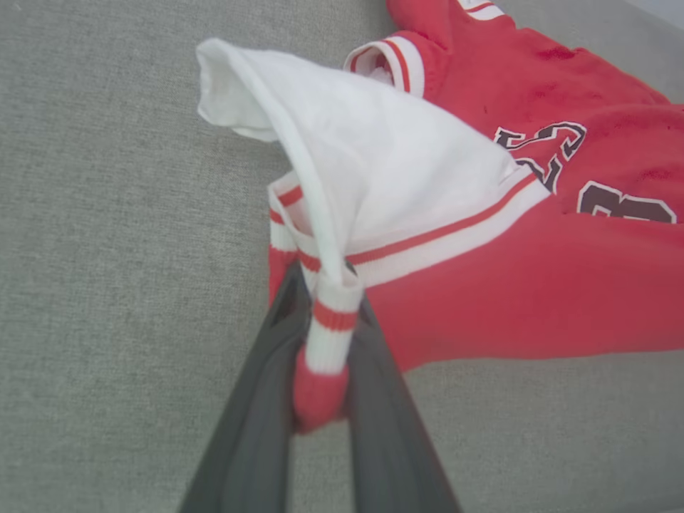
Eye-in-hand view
The surface at 623,69 sits deeper in the scene than the surface at 483,57, by 7 cm.
The surface at 562,199 sits deeper in the scene than the surface at 47,336, by 7 cm.
The surface at 502,92 sits deeper in the scene than the surface at 81,35, by 4 cm.
In this image, the depth of the surface at 637,288 is roughly 16 cm.
